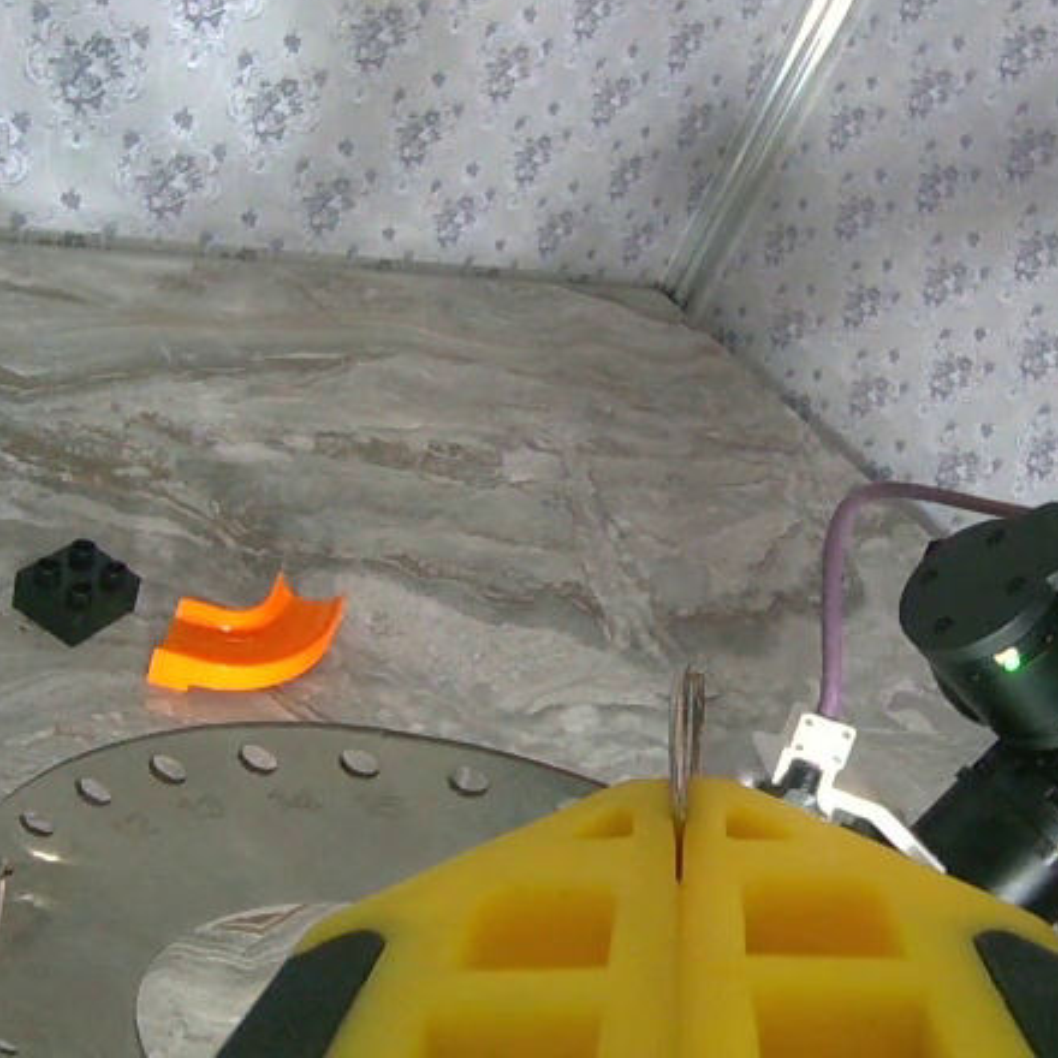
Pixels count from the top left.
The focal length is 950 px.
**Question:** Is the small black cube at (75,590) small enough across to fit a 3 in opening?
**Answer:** yes

